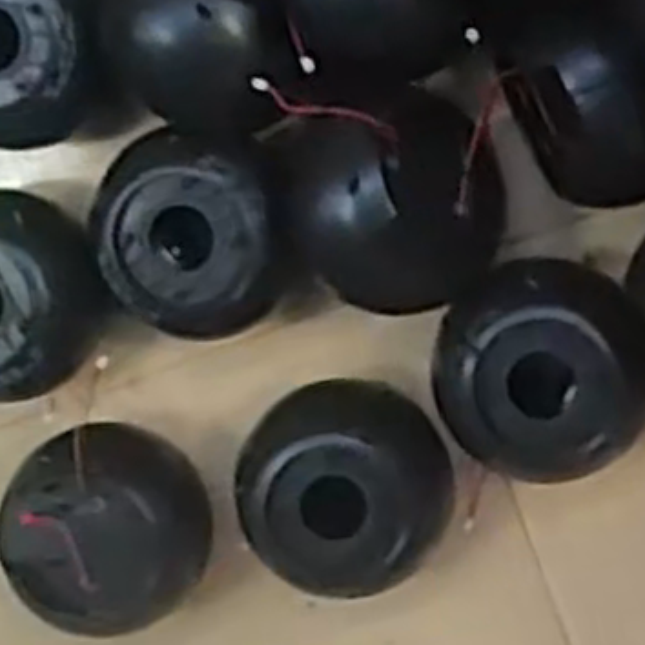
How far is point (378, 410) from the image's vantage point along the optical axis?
2.612 ft

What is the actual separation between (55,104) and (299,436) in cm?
24.5

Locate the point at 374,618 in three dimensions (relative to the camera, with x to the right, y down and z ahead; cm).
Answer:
(3.5, 19.4, 89.0)

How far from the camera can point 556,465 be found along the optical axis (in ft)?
2.570

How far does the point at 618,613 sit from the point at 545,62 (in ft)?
1.221

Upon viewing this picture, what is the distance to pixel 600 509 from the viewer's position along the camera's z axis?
858 millimetres

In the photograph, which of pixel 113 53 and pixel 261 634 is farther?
pixel 261 634

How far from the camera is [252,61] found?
732 millimetres

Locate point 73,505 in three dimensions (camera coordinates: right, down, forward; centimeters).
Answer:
(-15.1, 11.1, 82.8)

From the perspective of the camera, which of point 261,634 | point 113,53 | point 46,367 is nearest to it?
point 113,53

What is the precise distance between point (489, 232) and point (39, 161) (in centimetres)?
29.6

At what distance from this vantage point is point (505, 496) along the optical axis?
2.824 feet

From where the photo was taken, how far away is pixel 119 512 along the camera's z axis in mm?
818

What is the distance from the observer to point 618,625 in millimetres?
868

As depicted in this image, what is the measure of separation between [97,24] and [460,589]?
42.5cm

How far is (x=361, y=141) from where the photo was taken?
72.7 centimetres

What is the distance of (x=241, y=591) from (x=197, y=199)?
280mm

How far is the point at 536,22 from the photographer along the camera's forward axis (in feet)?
2.307

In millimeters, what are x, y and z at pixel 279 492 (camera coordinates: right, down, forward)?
(-25, 100, 796)

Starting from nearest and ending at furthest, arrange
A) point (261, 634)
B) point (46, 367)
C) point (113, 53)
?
point (113, 53) → point (46, 367) → point (261, 634)

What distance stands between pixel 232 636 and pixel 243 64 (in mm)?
391

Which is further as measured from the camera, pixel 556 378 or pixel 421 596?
pixel 421 596
